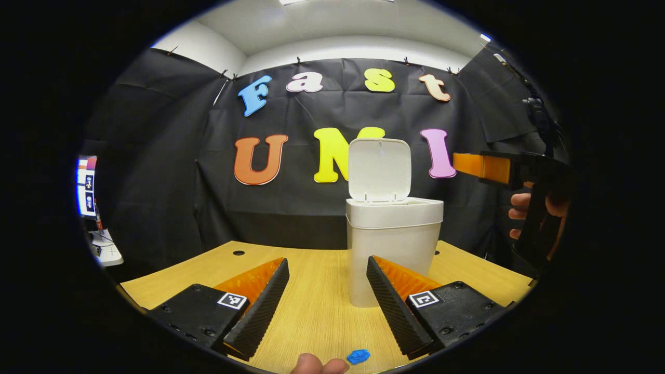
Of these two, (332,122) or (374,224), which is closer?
(374,224)

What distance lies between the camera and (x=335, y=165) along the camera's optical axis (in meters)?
0.732

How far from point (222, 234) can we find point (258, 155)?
1.683 feet

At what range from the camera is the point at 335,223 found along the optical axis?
668 mm

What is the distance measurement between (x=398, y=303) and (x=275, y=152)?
796mm

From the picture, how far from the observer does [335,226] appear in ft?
2.191

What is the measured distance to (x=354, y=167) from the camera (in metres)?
0.444

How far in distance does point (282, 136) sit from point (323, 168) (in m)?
0.279

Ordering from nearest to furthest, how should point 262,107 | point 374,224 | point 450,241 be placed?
1. point 374,224
2. point 450,241
3. point 262,107

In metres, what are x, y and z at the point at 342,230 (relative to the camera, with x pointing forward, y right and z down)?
(0.666, 0.052, 0.187)

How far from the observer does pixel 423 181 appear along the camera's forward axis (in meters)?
0.735

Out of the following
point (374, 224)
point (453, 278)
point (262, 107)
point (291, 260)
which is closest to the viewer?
point (374, 224)

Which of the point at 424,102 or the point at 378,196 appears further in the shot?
the point at 424,102

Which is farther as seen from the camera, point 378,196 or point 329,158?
point 329,158

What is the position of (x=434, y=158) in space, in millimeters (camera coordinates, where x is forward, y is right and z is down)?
(692, 515, -181)

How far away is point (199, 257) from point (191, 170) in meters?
0.533

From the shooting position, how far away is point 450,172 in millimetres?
674

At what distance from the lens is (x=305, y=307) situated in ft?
0.941

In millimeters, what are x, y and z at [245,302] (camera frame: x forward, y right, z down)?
(62, -46, 68)

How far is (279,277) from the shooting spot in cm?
11.0

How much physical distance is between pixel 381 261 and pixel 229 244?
0.724m

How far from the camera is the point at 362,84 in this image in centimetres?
72.1

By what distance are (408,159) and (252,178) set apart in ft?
2.196
